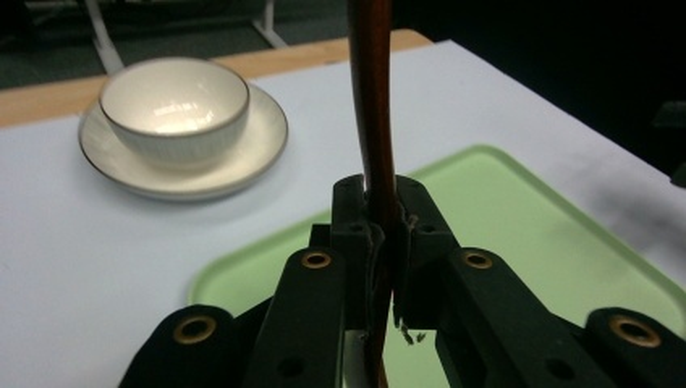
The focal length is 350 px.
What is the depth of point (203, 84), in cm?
33.4
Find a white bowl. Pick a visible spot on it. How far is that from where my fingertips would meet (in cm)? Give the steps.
Where the fingertips would meet: pixel (372, 217), depth ≈ 11.4 cm
White bowl: pixel (175, 101), depth ≈ 32.8 cm
Ahead = object depth - fingertip depth = 32.8 - 11.4 = 21.4 cm
Right of the fingertips ≈ -16.7 cm
Down from the fingertips ≈ -9.5 cm
Total distance = √(ahead² + right² + down²) = √(21.4² + (-16.7)² + (-9.5)²) = 28.8 cm
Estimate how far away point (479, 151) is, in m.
0.43
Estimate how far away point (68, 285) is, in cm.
24.3
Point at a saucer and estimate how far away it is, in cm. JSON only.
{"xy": [157, 181], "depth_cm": 28.7}
